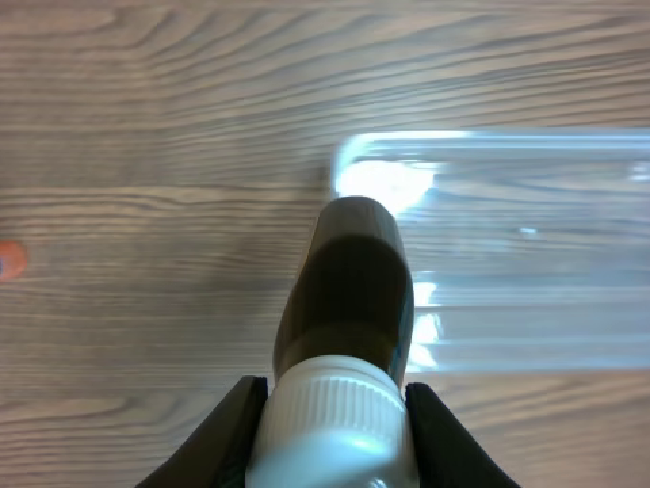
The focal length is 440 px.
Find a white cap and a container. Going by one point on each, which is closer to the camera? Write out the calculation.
White cap: pixel (335, 433), depth ~ 6.4 cm
Container: pixel (581, 232), depth ~ 34.4 cm
Comparison: 6.4 < 34.4
Closer to the camera: white cap
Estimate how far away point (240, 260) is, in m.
0.330
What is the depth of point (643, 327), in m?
0.359
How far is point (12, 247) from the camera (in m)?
0.309
